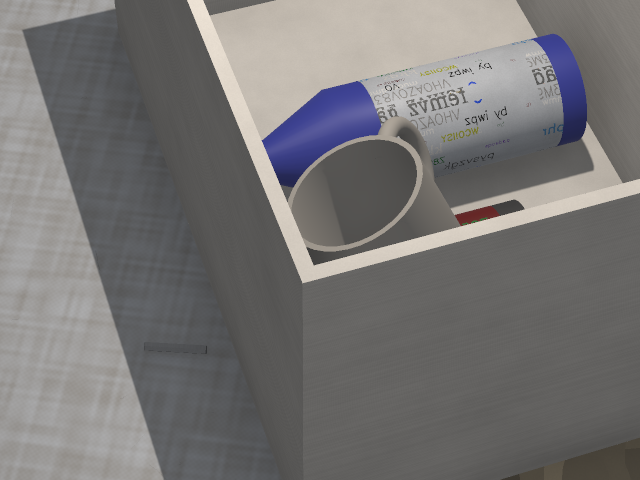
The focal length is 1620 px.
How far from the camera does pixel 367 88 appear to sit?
0.922m

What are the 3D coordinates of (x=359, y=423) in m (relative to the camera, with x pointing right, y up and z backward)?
(0.018, -0.085, -0.752)

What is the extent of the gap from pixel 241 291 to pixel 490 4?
33.7 cm

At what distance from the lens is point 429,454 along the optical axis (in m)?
0.798

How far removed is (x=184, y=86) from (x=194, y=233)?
131 mm

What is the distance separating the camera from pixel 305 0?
105.8 cm

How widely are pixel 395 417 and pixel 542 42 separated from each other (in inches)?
11.40

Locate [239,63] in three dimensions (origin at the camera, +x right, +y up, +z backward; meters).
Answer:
(-0.051, 0.111, -1.023)

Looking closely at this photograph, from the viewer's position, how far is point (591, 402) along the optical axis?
812 mm

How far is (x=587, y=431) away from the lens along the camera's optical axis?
0.836 meters

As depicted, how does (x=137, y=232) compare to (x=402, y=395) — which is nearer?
(x=402, y=395)

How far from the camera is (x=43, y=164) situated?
3.198 feet

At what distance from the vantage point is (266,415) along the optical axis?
2.754 feet

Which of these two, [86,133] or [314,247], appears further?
[86,133]

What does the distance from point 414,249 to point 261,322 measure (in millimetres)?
139

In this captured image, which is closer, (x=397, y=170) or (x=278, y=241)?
(x=278, y=241)

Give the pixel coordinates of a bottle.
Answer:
(448,109)

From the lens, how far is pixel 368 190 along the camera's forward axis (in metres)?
0.837
